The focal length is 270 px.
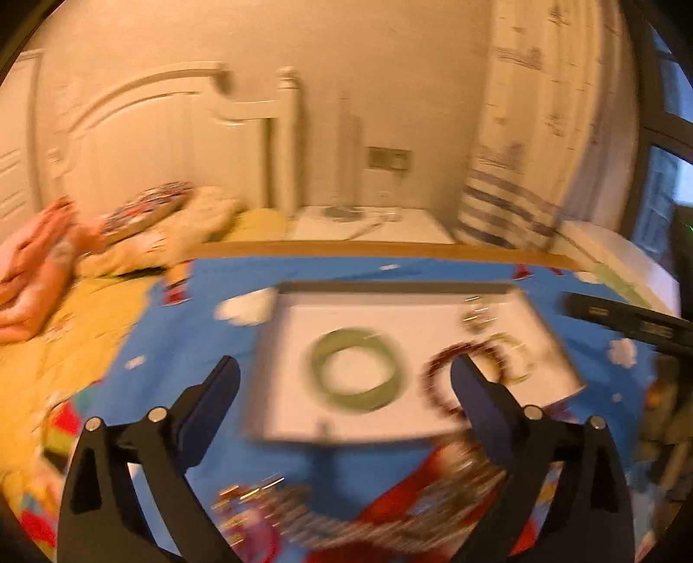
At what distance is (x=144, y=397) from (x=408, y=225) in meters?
0.893

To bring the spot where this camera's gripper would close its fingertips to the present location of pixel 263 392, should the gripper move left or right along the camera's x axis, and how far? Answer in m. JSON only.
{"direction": "left", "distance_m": 0.064}

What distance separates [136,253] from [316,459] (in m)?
0.778

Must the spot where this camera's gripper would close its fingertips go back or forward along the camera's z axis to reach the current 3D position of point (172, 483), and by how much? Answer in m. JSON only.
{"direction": "back", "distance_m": 0.092}

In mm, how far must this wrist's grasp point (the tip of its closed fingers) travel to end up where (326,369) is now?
96

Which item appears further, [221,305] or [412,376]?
[221,305]

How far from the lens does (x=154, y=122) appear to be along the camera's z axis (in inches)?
29.26

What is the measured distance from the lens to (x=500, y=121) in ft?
1.959

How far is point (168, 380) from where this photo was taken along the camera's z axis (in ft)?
0.624

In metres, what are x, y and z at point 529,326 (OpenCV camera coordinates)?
(0.216, 0.049, 0.256)

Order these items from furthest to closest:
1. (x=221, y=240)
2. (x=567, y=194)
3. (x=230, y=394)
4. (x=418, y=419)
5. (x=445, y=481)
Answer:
(x=221, y=240) > (x=567, y=194) > (x=418, y=419) > (x=445, y=481) > (x=230, y=394)

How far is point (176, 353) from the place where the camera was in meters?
0.216

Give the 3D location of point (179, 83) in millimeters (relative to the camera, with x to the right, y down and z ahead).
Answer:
(-652, -790, 667)

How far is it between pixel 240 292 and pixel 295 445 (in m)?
0.206

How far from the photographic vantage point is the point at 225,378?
0.311 feet

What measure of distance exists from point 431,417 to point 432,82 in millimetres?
1085

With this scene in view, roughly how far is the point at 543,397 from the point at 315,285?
0.856 ft

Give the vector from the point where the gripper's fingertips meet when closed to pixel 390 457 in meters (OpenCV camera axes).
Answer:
(0.032, 0.086, 0.026)

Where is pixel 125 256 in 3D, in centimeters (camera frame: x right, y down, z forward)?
(-66.8, -8.8, 60.6)

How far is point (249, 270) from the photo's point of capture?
0.340 metres

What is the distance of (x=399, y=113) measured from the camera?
84.8 cm

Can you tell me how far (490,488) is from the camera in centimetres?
12.4

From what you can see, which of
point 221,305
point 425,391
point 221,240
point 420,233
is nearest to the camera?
point 425,391

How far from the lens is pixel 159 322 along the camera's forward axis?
0.244 metres

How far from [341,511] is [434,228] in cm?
91.0

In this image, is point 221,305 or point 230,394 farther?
point 221,305

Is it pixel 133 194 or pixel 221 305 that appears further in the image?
pixel 133 194
